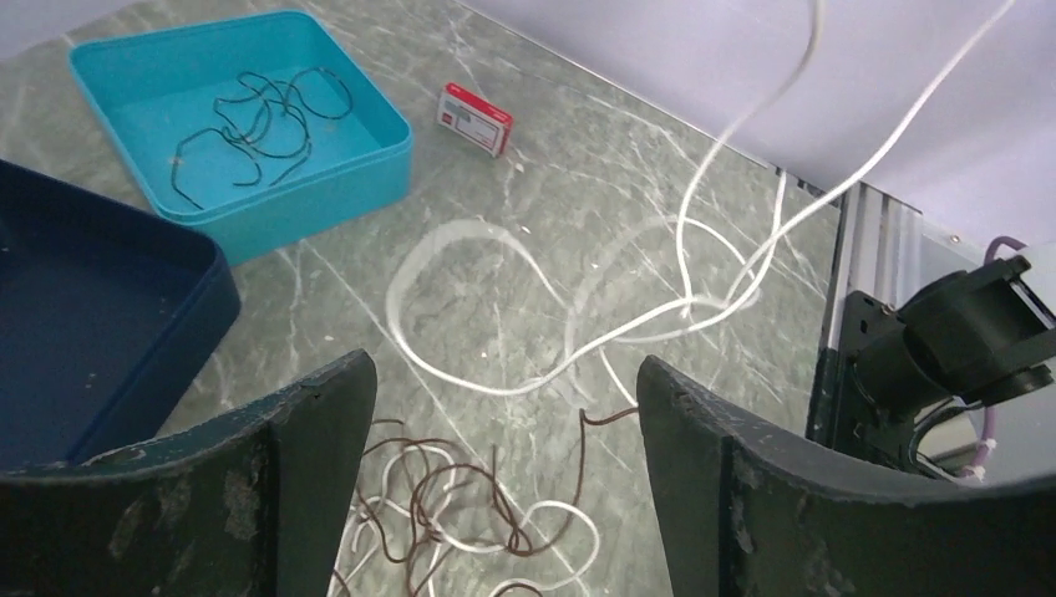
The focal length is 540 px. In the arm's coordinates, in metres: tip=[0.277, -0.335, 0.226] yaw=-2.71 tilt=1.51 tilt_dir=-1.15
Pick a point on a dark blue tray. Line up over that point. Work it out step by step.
Dark blue tray: pixel (118, 295)
Going straight down, the gripper lands at: (435, 532)
Offset right in the image ≈ -0.221 m
Offset up in the image ≈ 0.129 m
Image right, in the arm's axes = (cos(yaw), sin(yaw)) = (cos(-2.71), sin(-2.71)) = (-0.908, -0.418)
Image up, in the arm's axes = (-sin(yaw), cos(yaw)) = (0.418, -0.908)
Move = offset right · image right + offset up · image up = -0.221 · (-0.908, -0.418) + 0.129 · (0.418, -0.908) = (0.255, -0.025) m
New position = tip + move = (0.277, -0.335) + (0.255, -0.025) = (0.532, -0.360) m
Length of the move = √(0.255² + (-0.025)²) = 0.256 m
Lined up before moving (within 0.02 m)? 0.256 ≥ 0.02, so no
